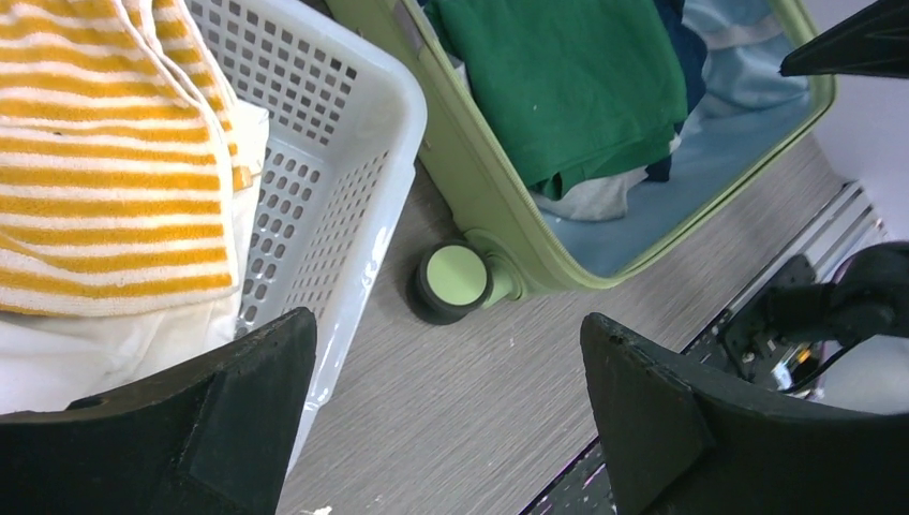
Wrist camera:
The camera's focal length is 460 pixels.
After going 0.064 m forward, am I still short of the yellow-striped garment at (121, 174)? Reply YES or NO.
YES.
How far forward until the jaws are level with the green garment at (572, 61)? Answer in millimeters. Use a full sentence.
Along the tool axis, the green garment at (572, 61) sits beyond the tool tip by 282 mm.
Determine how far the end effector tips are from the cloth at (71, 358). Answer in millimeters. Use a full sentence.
The gap from the gripper tips to the cloth at (71, 358) is around 215 mm.
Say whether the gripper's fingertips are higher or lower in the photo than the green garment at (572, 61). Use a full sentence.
In the photo, the gripper's fingertips appear lower than the green garment at (572, 61).
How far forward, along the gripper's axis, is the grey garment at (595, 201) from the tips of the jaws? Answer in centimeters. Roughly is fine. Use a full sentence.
For the fingertips to be even with the grey garment at (595, 201), the arm must advance 23 cm.
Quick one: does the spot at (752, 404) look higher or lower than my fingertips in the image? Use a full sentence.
The spot at (752, 404) is lower in the image.
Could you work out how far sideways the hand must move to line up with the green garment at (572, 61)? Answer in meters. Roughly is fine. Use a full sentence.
Laterally, the green garment at (572, 61) lies away from the gripper tips by 0.10 m to the right.
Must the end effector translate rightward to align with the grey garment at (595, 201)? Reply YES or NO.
YES.
